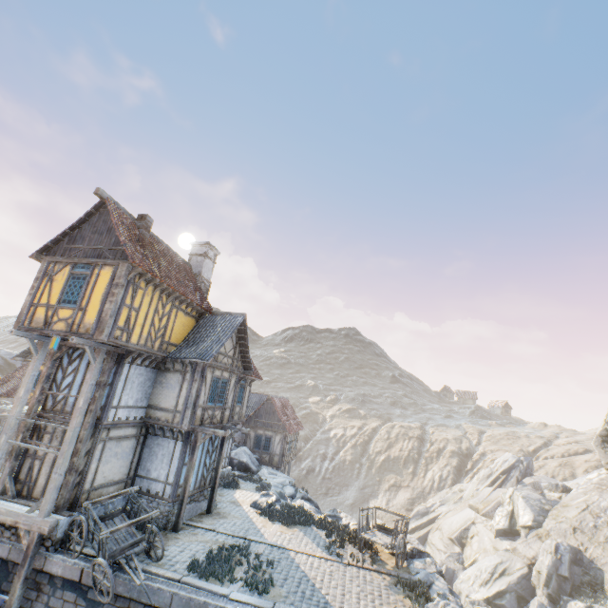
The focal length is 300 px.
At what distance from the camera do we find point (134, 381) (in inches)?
524

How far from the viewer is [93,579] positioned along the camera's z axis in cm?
932

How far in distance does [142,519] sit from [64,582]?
2924 mm

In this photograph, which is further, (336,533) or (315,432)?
(315,432)

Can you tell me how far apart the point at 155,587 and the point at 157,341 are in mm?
8477

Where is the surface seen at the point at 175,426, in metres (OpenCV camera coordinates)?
(-5.73, 5.43, 13.52)

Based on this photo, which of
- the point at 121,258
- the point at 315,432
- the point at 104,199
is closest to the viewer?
the point at 121,258

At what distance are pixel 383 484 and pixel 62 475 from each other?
157ft

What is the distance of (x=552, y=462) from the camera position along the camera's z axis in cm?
4500

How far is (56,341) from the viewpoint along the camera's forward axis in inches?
398

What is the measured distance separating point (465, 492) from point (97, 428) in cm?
4555

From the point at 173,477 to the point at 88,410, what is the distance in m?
4.68

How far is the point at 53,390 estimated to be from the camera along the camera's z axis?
12594 millimetres

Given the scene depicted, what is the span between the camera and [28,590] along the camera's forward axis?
32.2ft

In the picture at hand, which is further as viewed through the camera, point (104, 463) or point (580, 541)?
point (580, 541)

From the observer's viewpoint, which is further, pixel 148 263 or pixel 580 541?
pixel 580 541

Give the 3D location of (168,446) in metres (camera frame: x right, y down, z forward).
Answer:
(-6.22, 6.53, 13.97)

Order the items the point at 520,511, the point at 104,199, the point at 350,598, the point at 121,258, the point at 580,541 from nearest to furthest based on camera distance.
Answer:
the point at 350,598, the point at 121,258, the point at 104,199, the point at 580,541, the point at 520,511

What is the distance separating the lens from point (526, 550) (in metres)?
25.8

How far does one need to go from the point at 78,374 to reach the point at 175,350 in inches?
152

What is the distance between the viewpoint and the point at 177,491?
43.5ft

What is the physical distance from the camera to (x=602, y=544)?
22.5m

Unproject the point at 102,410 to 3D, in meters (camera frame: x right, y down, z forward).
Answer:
(-7.94, 4.20, 11.95)
